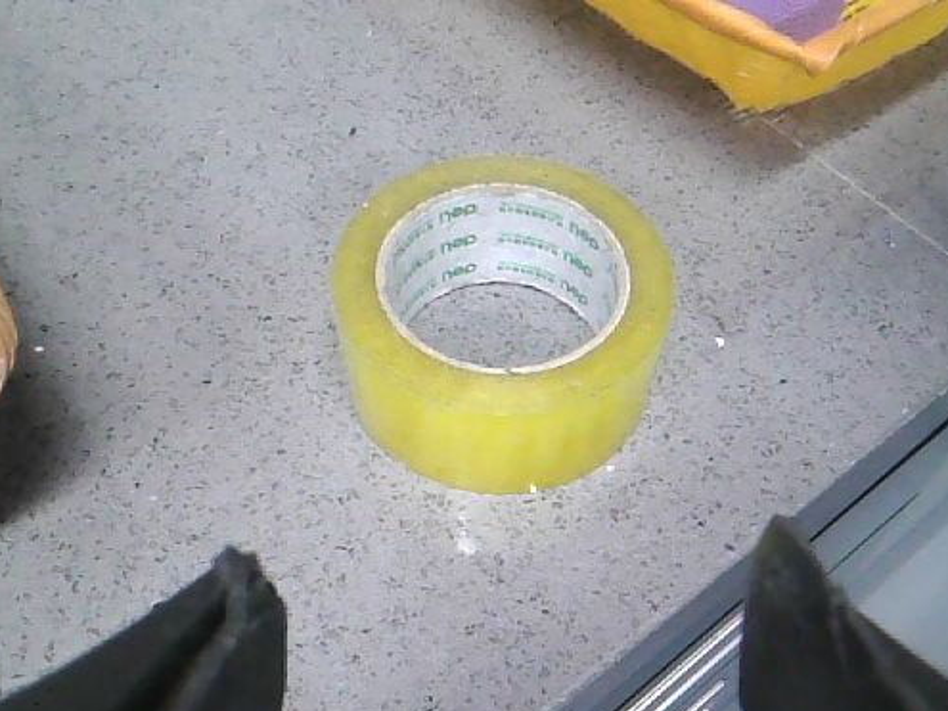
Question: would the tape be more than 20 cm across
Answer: Nope.

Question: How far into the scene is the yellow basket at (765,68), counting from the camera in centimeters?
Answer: Along the camera's viewing axis, the yellow basket at (765,68) is 35.5 cm out.

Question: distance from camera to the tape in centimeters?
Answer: Along the camera's viewing axis, the tape is 33.6 cm out.

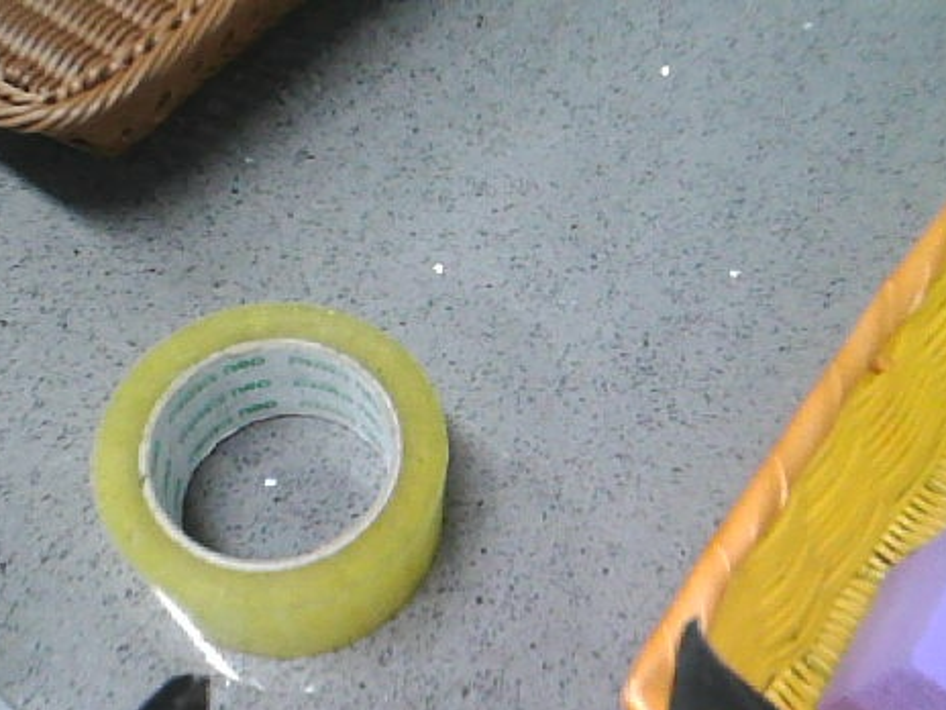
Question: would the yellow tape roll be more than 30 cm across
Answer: Nope.

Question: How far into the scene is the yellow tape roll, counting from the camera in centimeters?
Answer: Along the camera's viewing axis, the yellow tape roll is 34.1 cm out.

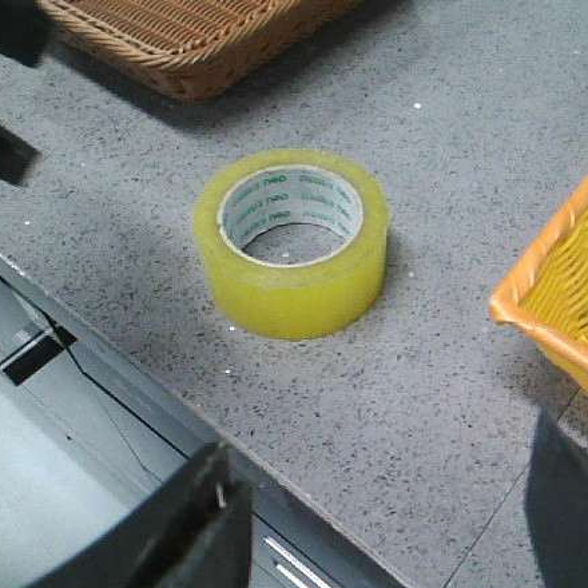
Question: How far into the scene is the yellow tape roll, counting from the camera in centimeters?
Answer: Along the camera's viewing axis, the yellow tape roll is 40.7 cm out.

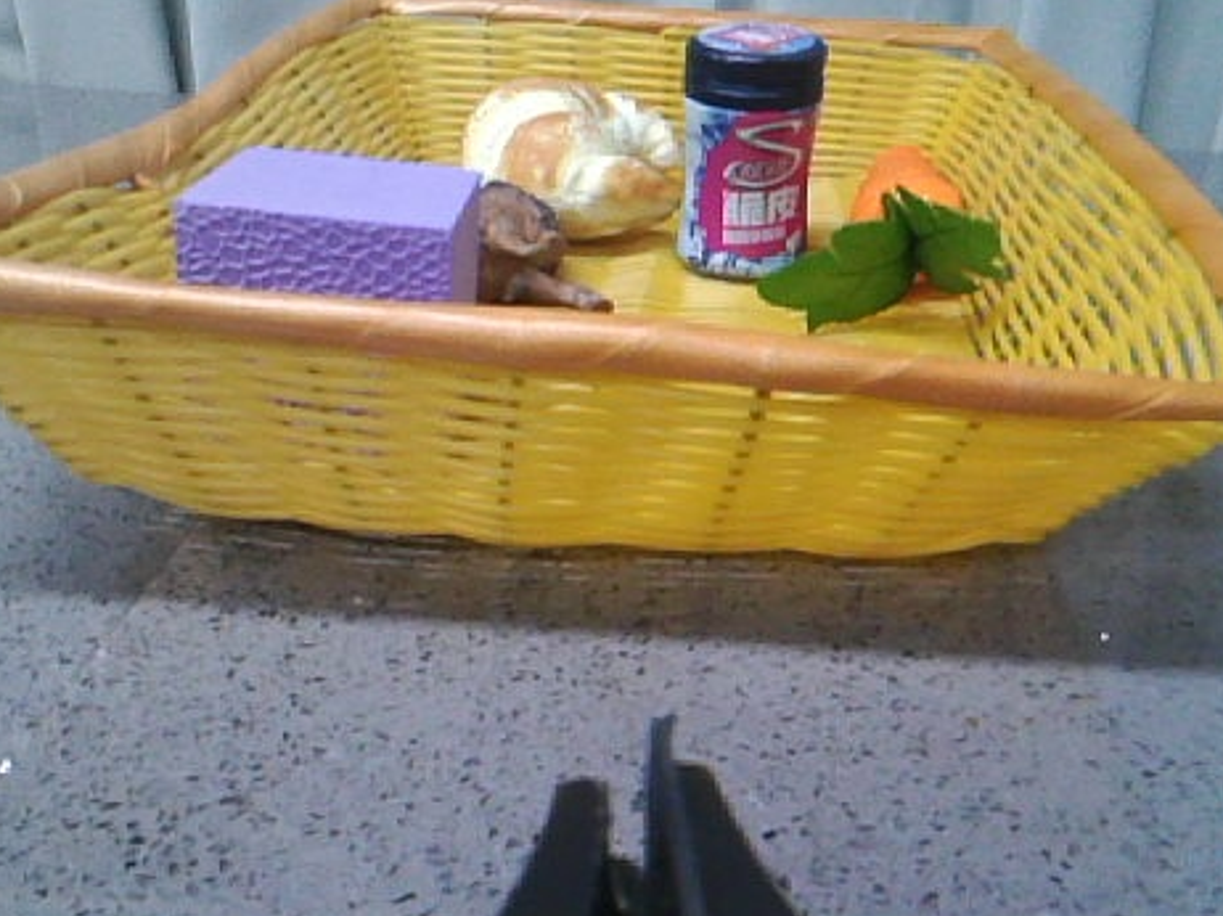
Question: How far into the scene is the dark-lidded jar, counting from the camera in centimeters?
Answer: Along the camera's viewing axis, the dark-lidded jar is 42.5 cm out.

